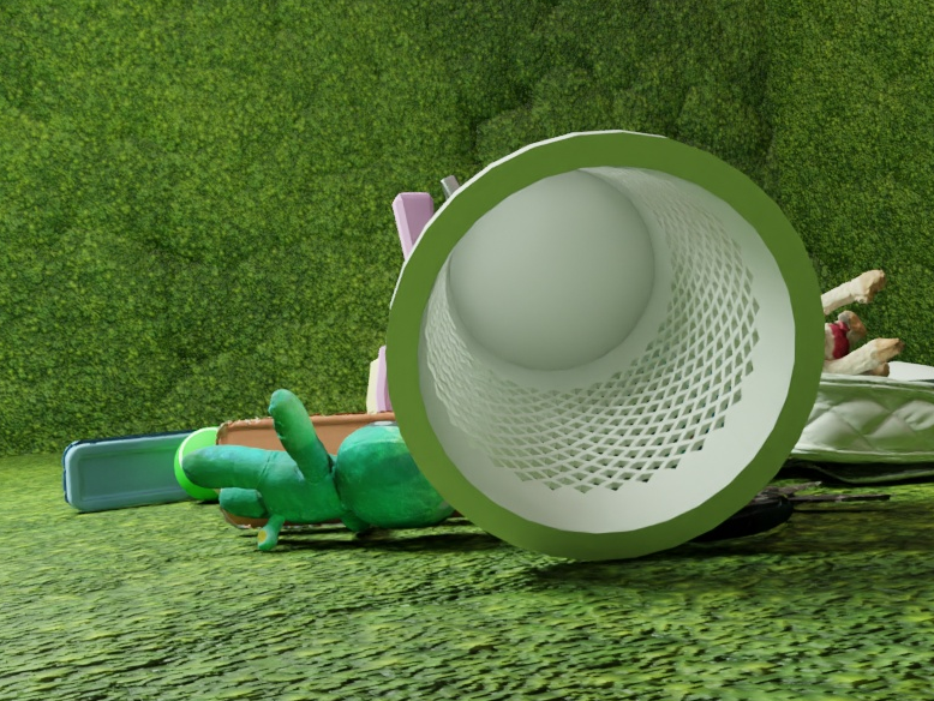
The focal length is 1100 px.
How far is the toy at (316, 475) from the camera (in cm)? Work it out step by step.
Edges: (181, 468), (419, 470)
Actual size ≈ 13.5 cm
Size in the image = √((419 − 181)² + (470 − 468)²) = 238 px
Distance from the camera = focal length × actual size / size in the image = 1100 × 13.5 / 238 = 62.4 cm
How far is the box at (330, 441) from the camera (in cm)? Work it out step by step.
Edges: (205, 436), (394, 422)
Actual size ≈ 12.0 cm
Size in the image = √((394 − 205)² + (436 − 422)²) = 190 px
Distance from the camera = focal length × actual size / size in the image = 1100 × 12.0 / 190 = 69.5 cm
